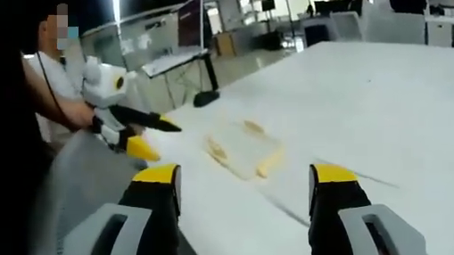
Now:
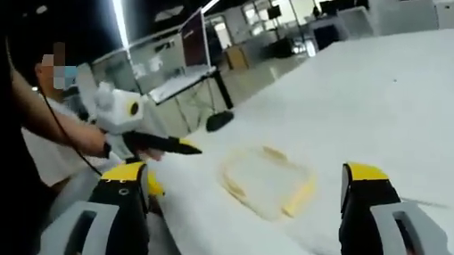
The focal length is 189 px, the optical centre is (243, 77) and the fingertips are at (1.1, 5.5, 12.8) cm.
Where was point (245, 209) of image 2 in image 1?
[224, 169]
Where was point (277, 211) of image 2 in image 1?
[253, 173]
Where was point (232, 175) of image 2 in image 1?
[216, 140]
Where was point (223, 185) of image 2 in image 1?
[206, 149]
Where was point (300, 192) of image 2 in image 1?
[272, 158]
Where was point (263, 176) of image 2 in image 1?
[242, 144]
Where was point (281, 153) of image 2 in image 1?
[260, 127]
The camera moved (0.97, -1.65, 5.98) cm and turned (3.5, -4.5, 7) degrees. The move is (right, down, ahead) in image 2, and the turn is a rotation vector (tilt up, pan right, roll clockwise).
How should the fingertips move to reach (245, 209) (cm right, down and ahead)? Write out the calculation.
Match in image 1: (224, 169)
Lens distortion: too large to triangulate
Depth ≈ 23.8 cm
Right of the camera ≈ 0.3 cm
Down from the camera ≈ 20.2 cm
Offset = (right, down, depth) - fingertips = (0.3, 20.2, 23.8) - (1.1, 5.5, 12.8) = (-0.8, 14.7, 11.0) cm
Would the fingertips close on that exact spot? no
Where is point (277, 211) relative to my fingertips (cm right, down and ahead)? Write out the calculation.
Match in image 1: (253, 173)
Lens distortion: too large to triangulate
Depth ≈ 21.4 cm
Right of the camera ≈ 4.8 cm
Down from the camera ≈ 19.0 cm
Offset = (right, down, depth) - fingertips = (4.8, 19.0, 21.4) - (1.1, 5.5, 12.8) = (3.7, 13.5, 8.6) cm
Would the fingertips close on that exact spot? no
